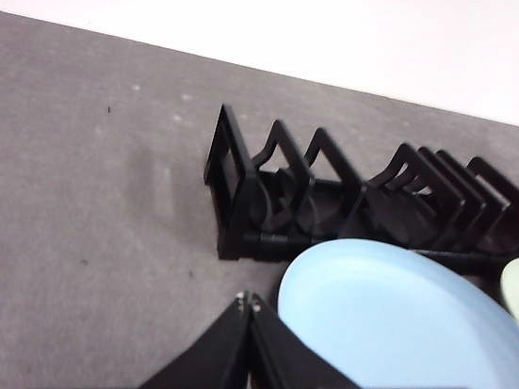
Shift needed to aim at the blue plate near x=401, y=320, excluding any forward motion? 12.0 centimeters right / 11.8 centimeters down
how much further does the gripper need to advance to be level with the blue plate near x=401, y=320 17.2 centimeters
